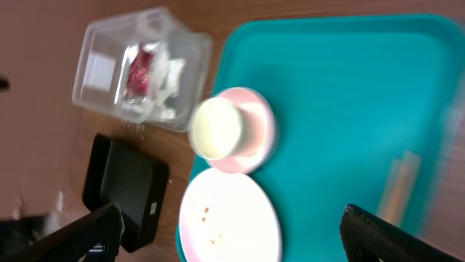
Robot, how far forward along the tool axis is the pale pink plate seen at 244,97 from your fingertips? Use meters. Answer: 0.234 meters
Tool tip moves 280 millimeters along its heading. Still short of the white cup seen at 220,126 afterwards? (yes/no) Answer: No
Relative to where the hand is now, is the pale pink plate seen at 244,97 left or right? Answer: Right
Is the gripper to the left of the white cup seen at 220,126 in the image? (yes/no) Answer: No
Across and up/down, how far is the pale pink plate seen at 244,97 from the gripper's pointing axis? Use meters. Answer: 0.017 meters right / 0.021 meters down
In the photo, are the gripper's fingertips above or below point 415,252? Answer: Above
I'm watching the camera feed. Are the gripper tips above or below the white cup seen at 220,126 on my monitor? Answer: Below
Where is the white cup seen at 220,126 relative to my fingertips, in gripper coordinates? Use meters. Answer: 0.013 meters left / 0.045 meters down / 0.190 meters forward
